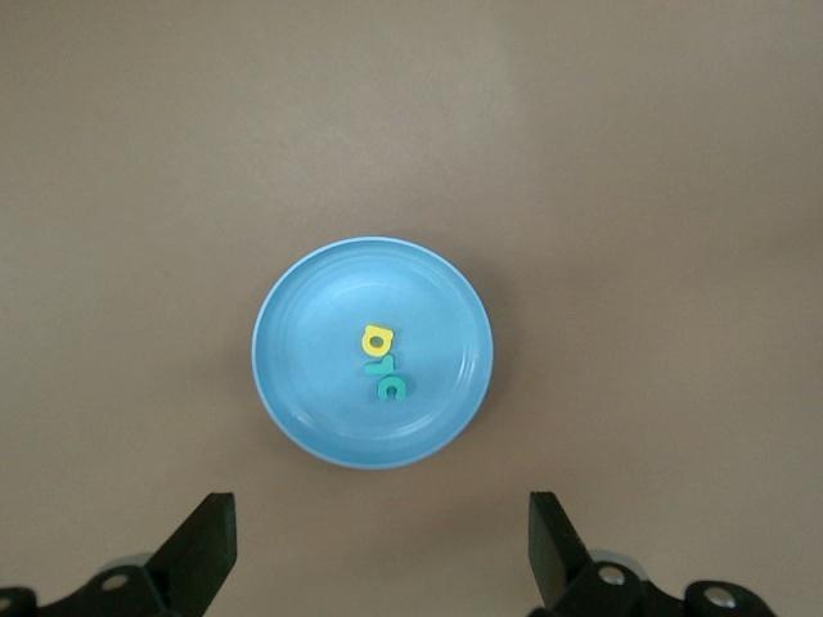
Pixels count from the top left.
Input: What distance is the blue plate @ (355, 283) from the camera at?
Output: It's roughly 41.7 cm from the lens.
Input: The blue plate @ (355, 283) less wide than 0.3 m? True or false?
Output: True.
